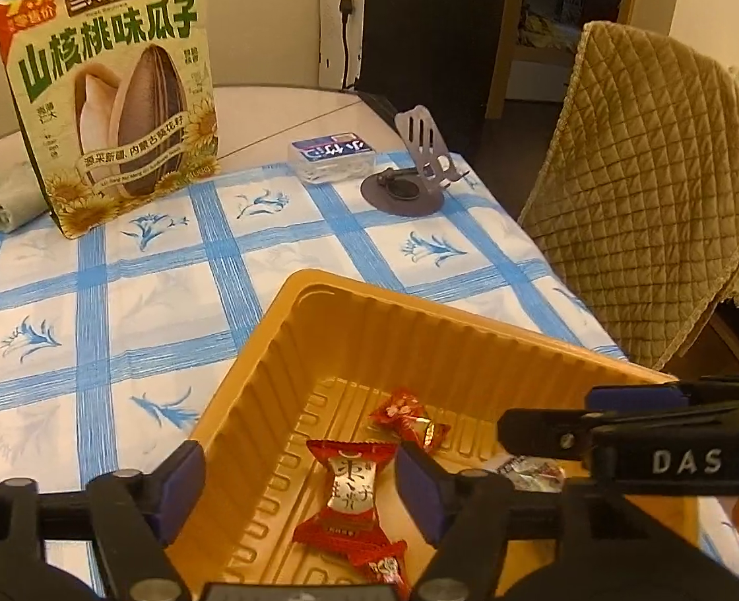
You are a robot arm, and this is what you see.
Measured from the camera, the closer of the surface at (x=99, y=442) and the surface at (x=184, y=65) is the surface at (x=99, y=442).
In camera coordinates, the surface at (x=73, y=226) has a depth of 40.9 centimeters.
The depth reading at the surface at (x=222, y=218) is 44.9 centimeters.
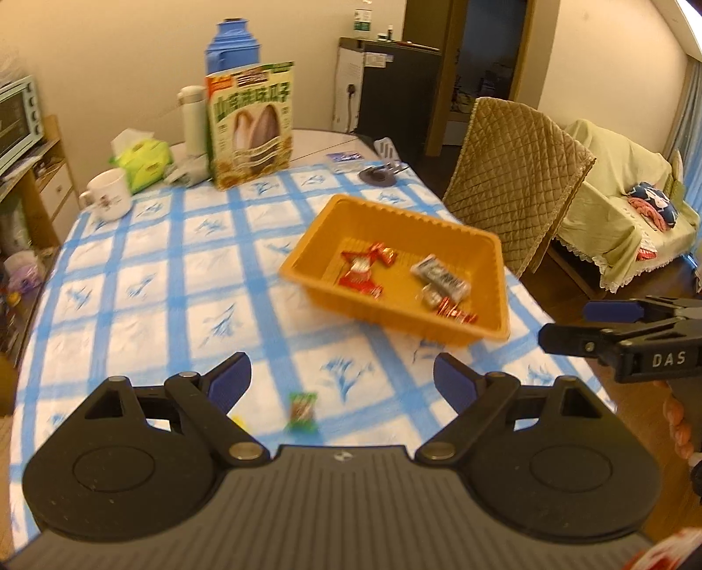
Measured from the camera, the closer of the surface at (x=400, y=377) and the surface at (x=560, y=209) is the surface at (x=400, y=377).
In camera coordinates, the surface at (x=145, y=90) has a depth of 95.1 centimeters.
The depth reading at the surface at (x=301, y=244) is 41.1 centimeters.
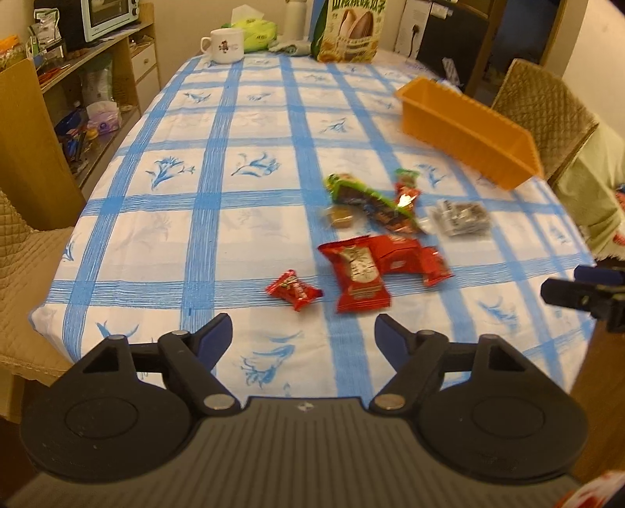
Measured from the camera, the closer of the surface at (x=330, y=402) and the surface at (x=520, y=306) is the surface at (x=330, y=402).
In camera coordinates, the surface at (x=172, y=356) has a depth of 7.7 centimeters.
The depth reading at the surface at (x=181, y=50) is 113.2 centimeters.
